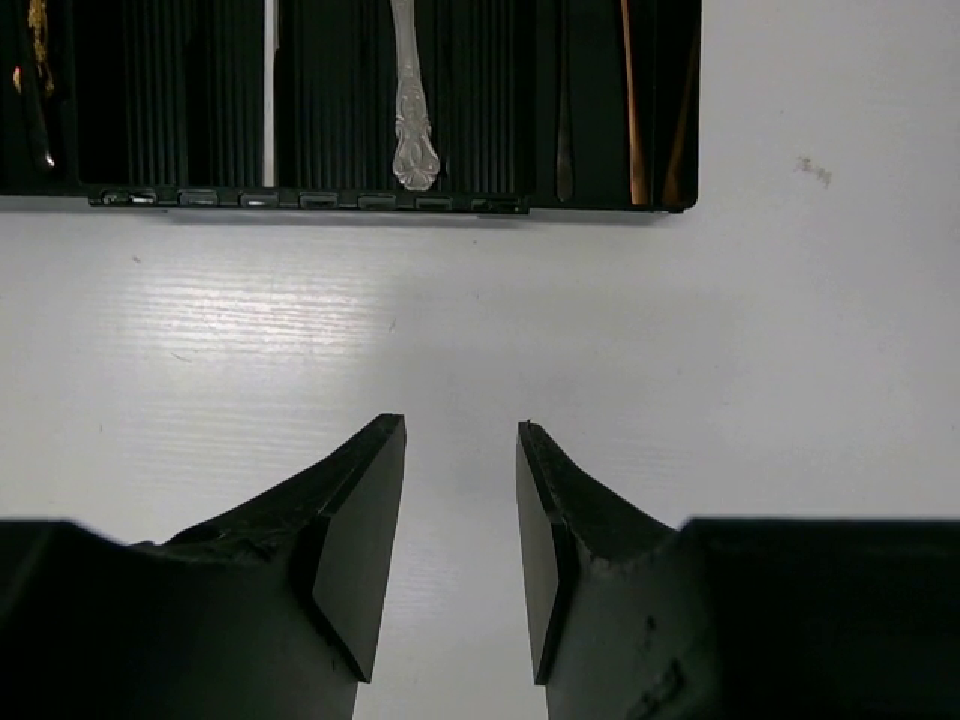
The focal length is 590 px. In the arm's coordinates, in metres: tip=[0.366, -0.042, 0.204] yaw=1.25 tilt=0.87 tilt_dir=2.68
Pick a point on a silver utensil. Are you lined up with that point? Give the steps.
Silver utensil: pixel (413, 135)
Spot straight below the gripper: (417, 387)
Offset right in the picture: about -0.004 m
Offset up in the picture: about 0.138 m
Picture right, in the arm's axes = (cos(yaw), sin(yaw)) = (cos(1.25), sin(1.25)) = (0.315, 0.949)
Picture up, in the arm's axes = (-sin(yaw), cos(yaw)) = (-0.949, 0.315)
Move = offset right * picture right + offset up * picture up = -0.004 * (0.315, 0.949) + 0.138 * (-0.949, 0.315) = (-0.132, 0.040) m
New position = tip + move = (0.366, -0.042) + (-0.132, 0.040) = (0.234, -0.002) m
Length of the move = sqrt((-0.132)^2 + 0.040^2) = 0.138 m
Lined up (within 0.02 m)? 0.138 >= 0.02, so no
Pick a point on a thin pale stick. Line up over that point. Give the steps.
Thin pale stick: pixel (270, 90)
Spot straight below the gripper: (417, 387)
Offset right in the picture: about -0.079 m
Offset up in the picture: about 0.157 m
Picture right, in the arm's axes = (cos(yaw), sin(yaw)) = (cos(1.25), sin(1.25)) = (0.315, 0.949)
Picture up, in the arm's axes = (-sin(yaw), cos(yaw)) = (-0.949, 0.315)
Move = offset right * picture right + offset up * picture up = -0.079 * (0.315, 0.949) + 0.157 * (-0.949, 0.315) = (-0.174, -0.026) m
New position = tip + move = (0.366, -0.042) + (-0.174, -0.026) = (0.192, -0.068) m
Length of the move = sqrt((-0.174)^2 + (-0.026)^2) = 0.176 m
Lined up to begin with (within 0.02 m)? 0.176 >= 0.02, so no
